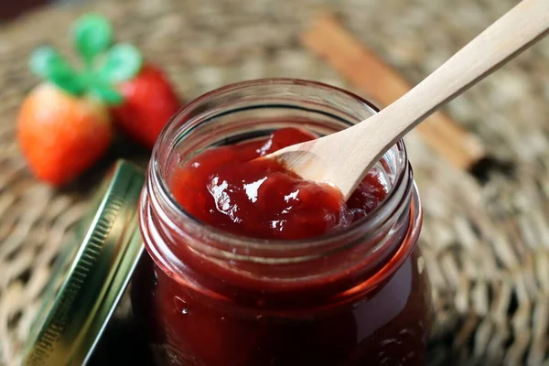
Query: The red strawberry at x=61, y=133 — how wide is it in reality?
Result: Approx. 0.034 m
Query: What's the distance to the cinnamon stick from the camera position?
Result: Approx. 0.391 m
Query: checking depth order, the red strawberry at x=61, y=133 or the jar rim nearer the camera?
Result: The jar rim
Query: how long is the strawberry stem
Result: Approx. 0.042 m
Query: How wide is the cinnamon stick, for grasping purposes?
Result: Approx. 0.013 m
Query: how far apart the strawberry stem at x=90, y=55 and the cinnamon stick at x=387, y=87
Result: Approx. 0.113 m
